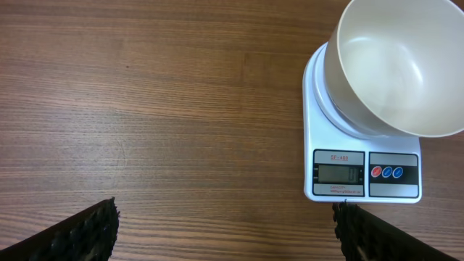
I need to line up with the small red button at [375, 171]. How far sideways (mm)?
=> Right 178 mm.
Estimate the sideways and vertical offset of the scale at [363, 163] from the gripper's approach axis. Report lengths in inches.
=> Right 6.4 in, down 3.5 in.
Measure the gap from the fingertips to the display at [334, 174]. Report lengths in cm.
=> 22.5 cm.
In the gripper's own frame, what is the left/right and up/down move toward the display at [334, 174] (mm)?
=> Right 123 mm, down 99 mm.
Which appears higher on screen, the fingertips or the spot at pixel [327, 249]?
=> The fingertips.
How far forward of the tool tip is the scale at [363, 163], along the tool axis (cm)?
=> 17.1 cm.
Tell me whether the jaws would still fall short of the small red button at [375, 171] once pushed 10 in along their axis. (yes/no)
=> No.
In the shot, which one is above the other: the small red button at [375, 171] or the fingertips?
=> The small red button at [375, 171].
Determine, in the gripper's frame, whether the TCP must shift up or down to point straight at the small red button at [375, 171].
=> Down.
